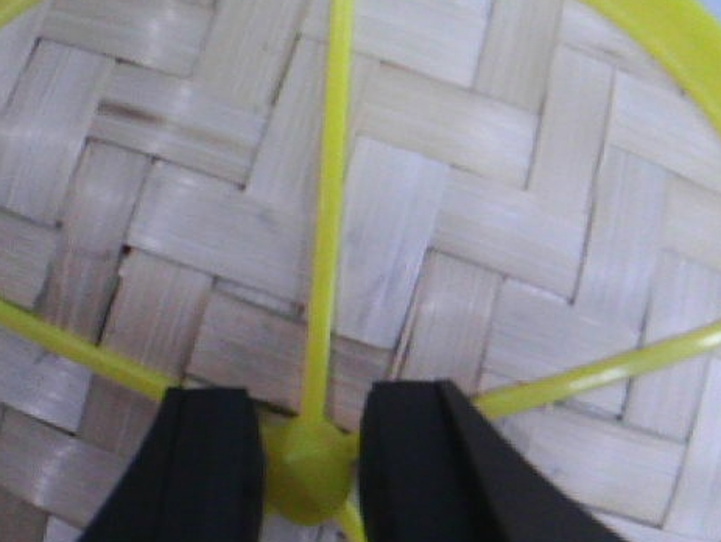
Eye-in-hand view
In this image, the depth of pixel (692, 181) is roughly 5.9in.
Measured from the camera, pixel (424, 332) is 5.3in away.
In camera coordinates, pixel (70, 357) has a depth of 5.3in.
Pixel (388, 112) sits 5.4in from the camera.
